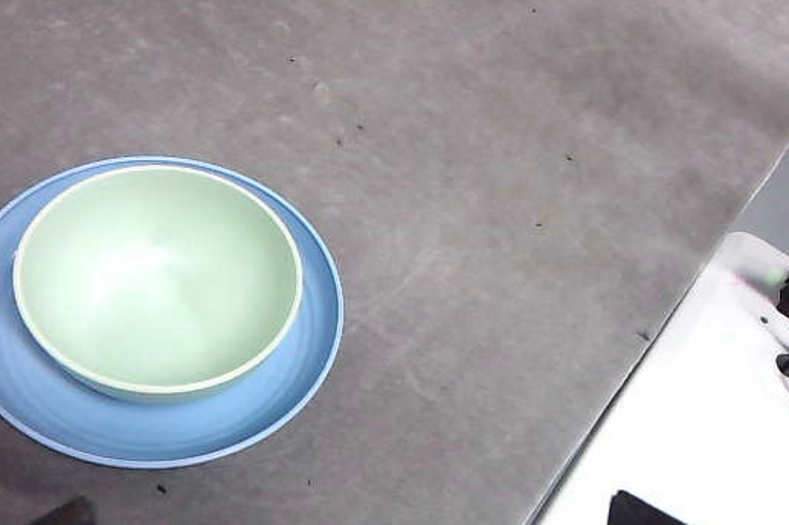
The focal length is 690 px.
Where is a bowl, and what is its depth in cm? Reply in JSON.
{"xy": [157, 276], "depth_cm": 40.1}
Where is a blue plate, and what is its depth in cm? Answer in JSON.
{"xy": [49, 406], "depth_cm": 35.0}
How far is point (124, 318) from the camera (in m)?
0.38
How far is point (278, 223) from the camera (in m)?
0.39
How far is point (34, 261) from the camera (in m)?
0.35
